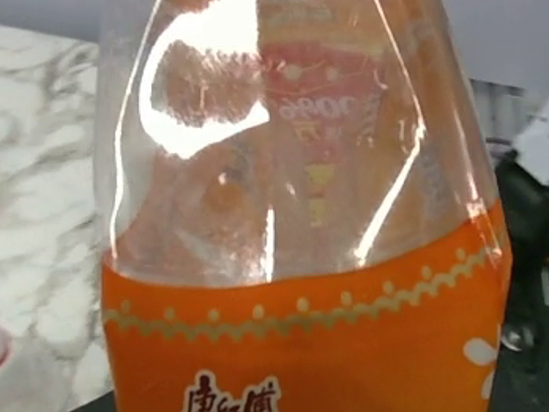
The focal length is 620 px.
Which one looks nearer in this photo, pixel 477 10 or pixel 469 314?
pixel 469 314

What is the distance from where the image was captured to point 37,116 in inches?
28.93

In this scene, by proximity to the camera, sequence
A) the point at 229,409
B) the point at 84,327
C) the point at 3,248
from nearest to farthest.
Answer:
the point at 229,409 → the point at 84,327 → the point at 3,248

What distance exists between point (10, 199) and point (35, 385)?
307 millimetres

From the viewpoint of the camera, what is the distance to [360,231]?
7.0 cm

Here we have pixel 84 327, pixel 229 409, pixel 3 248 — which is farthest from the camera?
pixel 3 248

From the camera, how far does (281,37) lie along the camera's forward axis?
79 mm

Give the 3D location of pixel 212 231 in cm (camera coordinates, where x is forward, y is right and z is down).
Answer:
(7.1, -0.7, 0.3)

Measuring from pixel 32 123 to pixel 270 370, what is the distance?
72.0cm

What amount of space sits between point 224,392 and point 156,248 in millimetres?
18

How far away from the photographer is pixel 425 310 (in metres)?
0.07

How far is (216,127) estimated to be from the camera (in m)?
0.08

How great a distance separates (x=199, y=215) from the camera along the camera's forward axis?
7.2 cm

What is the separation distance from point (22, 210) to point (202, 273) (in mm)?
618

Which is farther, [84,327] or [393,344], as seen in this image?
[84,327]

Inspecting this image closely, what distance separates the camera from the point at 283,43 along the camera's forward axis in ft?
0.26

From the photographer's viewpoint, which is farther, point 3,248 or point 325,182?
point 3,248

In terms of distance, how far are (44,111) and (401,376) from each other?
738mm

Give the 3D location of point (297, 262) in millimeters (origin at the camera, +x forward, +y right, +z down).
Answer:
(69, 3, 6)

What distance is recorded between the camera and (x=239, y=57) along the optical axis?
78 millimetres

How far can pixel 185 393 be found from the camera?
0.07 metres

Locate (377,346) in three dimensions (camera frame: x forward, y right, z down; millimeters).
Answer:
(66, 11, 15)
